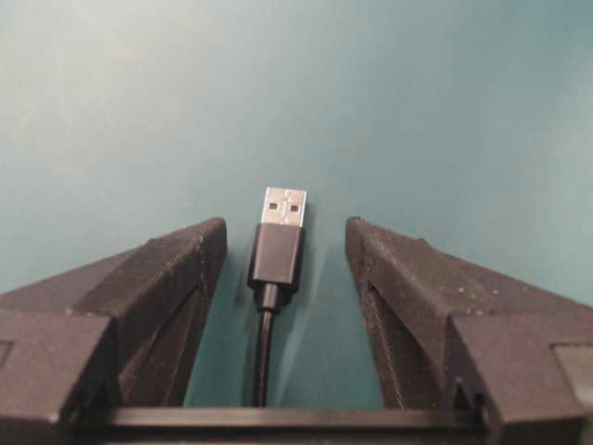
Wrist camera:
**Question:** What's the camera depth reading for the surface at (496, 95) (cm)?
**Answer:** around 18.5 cm

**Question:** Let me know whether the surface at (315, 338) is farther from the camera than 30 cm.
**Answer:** no

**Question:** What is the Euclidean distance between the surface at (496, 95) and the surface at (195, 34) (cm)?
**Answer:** around 9.8 cm

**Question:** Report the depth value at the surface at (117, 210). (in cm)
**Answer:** around 16.8 cm

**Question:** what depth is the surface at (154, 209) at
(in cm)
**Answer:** around 16.7 cm

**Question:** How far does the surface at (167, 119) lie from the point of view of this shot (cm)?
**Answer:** around 18.3 cm

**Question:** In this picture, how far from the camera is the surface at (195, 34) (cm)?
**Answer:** around 19.8 cm

